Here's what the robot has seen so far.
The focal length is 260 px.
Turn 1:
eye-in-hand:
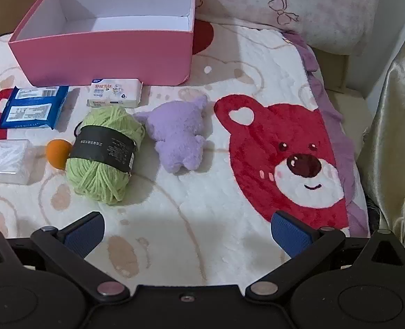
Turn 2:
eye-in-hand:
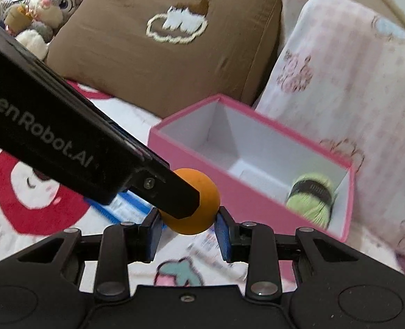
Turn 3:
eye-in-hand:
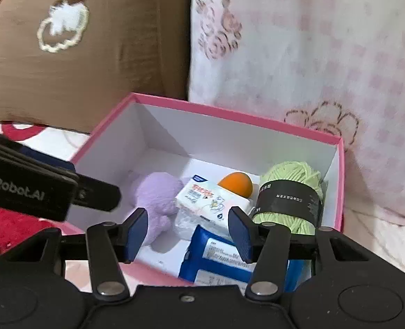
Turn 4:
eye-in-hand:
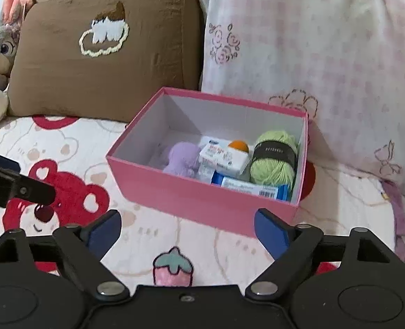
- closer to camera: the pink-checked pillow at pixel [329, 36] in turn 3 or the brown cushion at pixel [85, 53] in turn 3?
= pink-checked pillow
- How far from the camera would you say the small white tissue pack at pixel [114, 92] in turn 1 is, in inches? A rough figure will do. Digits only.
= 14
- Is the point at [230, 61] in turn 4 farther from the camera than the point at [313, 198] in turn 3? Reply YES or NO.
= YES
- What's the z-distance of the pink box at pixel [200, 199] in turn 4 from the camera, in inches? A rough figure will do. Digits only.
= 14
